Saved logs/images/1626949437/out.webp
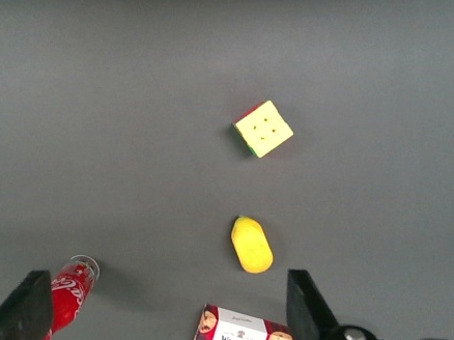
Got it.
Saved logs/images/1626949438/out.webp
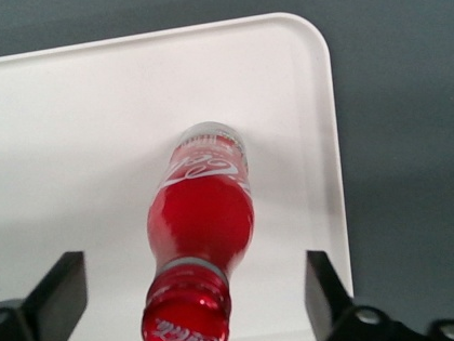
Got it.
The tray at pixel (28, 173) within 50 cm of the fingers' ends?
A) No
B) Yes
B
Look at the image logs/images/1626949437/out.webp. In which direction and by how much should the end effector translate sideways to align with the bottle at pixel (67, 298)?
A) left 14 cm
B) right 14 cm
A
